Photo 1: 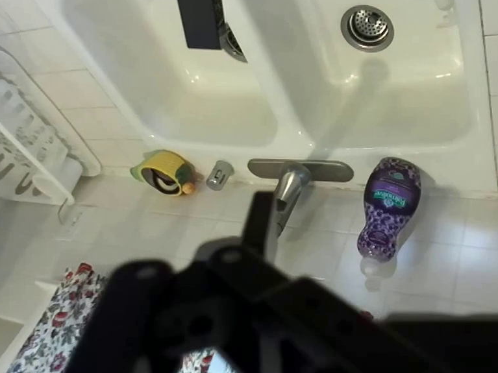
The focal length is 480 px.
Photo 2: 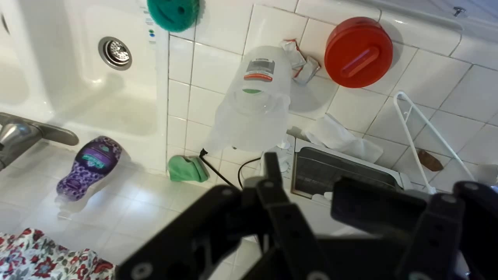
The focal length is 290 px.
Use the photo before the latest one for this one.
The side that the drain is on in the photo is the right.
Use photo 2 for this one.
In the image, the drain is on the left.
